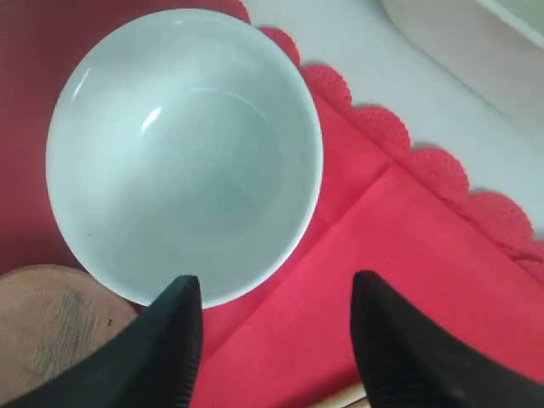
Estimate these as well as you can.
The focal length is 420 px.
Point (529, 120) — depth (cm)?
Approx. 18.8 cm

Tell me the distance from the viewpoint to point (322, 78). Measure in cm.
Approx. 22.3 cm

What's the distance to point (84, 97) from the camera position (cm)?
Approx. 19.8 cm

